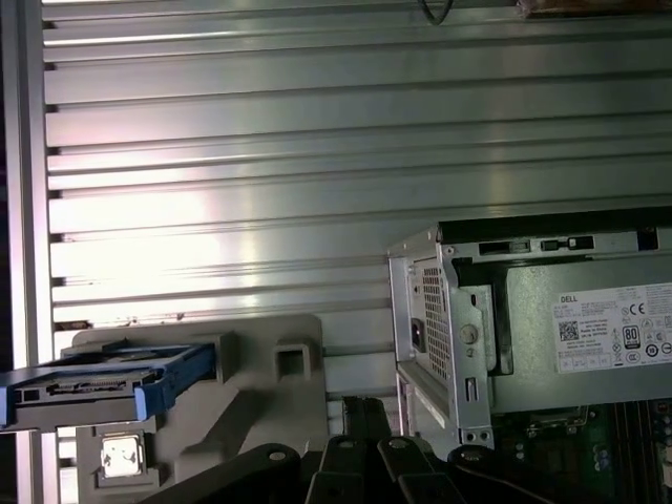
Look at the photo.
* **viewer distance to the disk at 85,392 (centimetres):** 21.4
* **the spot at 508,422 depth value (centimetres):** 35.2
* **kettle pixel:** Can't see any kettle
